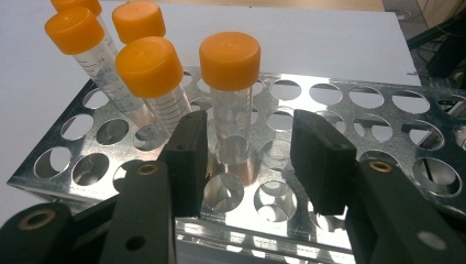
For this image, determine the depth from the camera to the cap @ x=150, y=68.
75 millimetres
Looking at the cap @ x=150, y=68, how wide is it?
20 millimetres
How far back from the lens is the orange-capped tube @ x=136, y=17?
98 millimetres
